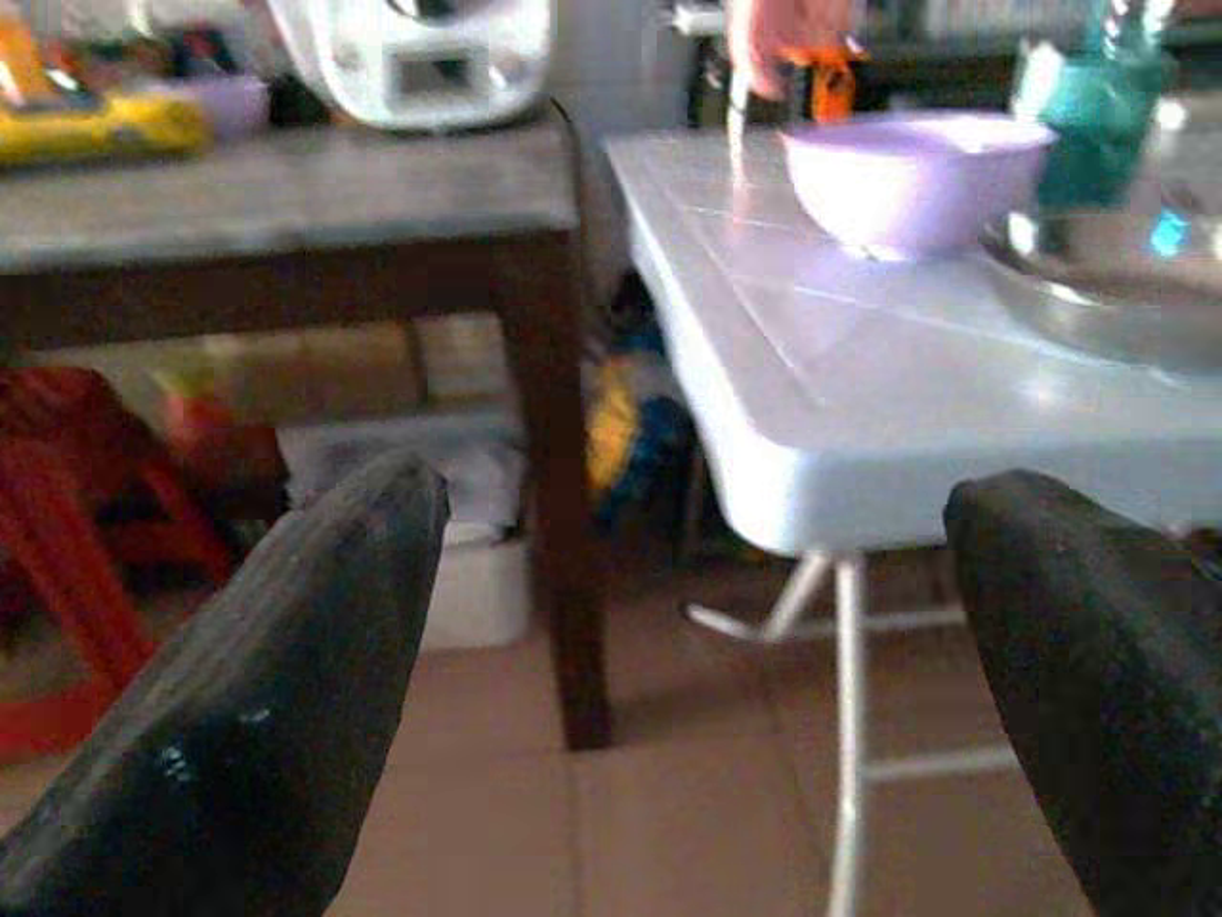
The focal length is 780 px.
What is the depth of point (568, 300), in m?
0.64
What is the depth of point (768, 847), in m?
0.87
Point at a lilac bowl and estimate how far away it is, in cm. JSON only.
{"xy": [905, 186], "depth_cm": 38.1}
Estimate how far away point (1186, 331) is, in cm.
27.9
